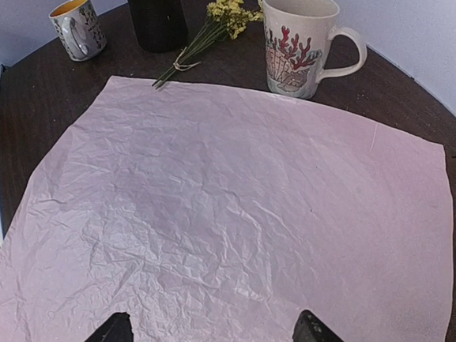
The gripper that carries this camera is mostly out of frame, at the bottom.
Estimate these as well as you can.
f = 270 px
Prompt: fingertips to the pink paper at (205, 211), forward component along the gripper's axis only?
1) 18.7 centimetres 2) 4.2 centimetres 3) 8.9 centimetres 4) 39.3 centimetres
Response: 1) 18.7 centimetres

